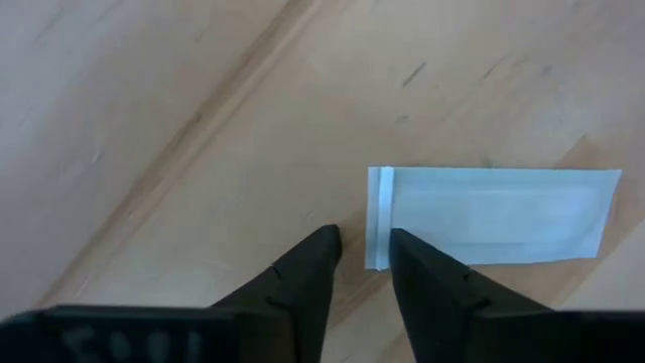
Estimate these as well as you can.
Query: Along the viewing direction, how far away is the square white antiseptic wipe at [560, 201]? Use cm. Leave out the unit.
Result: 8.6
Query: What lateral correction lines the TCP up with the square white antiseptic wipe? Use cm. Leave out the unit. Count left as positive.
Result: -5.3
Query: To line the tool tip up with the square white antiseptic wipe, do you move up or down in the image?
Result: up
